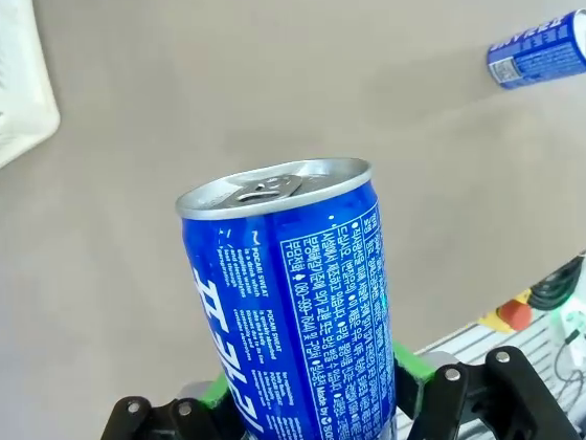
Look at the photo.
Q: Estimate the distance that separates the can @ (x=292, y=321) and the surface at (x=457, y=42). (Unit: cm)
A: 35.6 cm
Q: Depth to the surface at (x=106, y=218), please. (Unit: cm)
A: 31.1 cm
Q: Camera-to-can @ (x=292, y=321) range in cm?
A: 8.4 cm
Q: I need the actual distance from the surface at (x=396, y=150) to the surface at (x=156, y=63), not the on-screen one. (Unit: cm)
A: 22.8 cm
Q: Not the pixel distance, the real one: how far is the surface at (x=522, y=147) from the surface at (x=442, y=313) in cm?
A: 19.7 cm
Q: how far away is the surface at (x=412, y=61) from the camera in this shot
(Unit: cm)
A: 32.5 cm
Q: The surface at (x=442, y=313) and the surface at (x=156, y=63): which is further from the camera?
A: the surface at (x=442, y=313)
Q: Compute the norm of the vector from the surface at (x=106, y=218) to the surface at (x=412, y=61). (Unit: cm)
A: 31.6 cm
